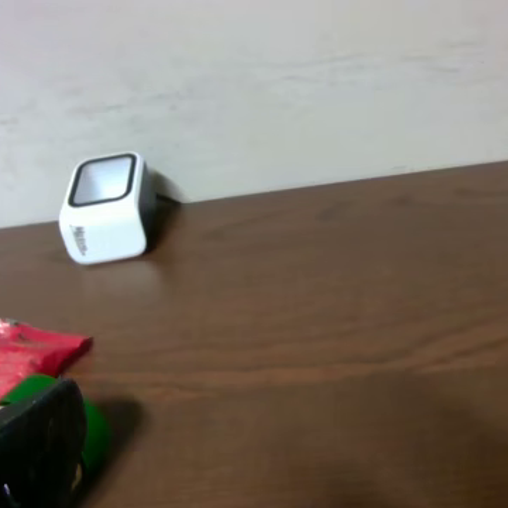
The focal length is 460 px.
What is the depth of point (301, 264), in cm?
45.1
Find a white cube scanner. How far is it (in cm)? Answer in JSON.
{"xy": [106, 219], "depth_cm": 48.2}
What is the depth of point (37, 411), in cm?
7.7
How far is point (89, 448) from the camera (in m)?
0.275
